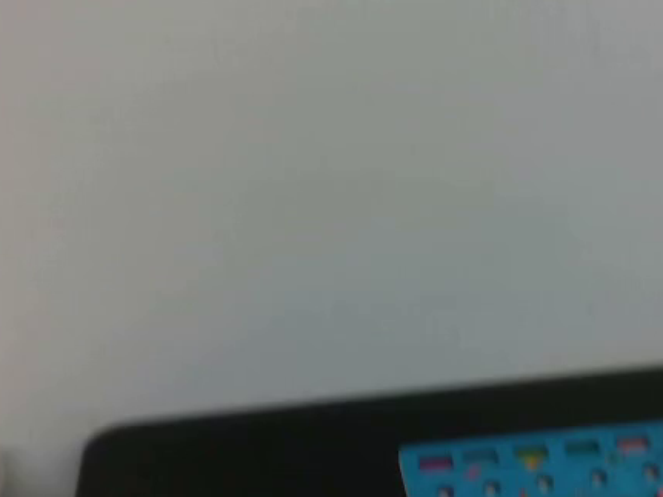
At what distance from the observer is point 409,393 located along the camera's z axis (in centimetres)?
76.0

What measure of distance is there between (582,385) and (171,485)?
1.090 ft

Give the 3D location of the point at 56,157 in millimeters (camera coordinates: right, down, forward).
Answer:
(-183, -61, 640)

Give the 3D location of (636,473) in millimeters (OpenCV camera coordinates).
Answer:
(215, 159, 654)

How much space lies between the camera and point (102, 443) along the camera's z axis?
0.723m

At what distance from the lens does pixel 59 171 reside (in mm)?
645

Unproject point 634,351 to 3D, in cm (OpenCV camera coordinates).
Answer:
(25.4, 8.7, 77.3)

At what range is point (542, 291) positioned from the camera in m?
0.735

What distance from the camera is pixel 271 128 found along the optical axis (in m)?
0.646

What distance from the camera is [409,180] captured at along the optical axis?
26.60 inches

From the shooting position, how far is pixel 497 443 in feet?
2.277

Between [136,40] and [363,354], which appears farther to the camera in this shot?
[363,354]

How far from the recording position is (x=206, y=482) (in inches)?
26.65

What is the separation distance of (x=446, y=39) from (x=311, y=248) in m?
0.182

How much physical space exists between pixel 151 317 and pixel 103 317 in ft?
0.110

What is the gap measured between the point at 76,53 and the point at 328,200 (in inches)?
7.68

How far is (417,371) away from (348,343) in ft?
0.214

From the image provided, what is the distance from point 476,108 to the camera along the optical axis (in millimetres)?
652

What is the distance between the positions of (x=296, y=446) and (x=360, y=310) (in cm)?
11.3
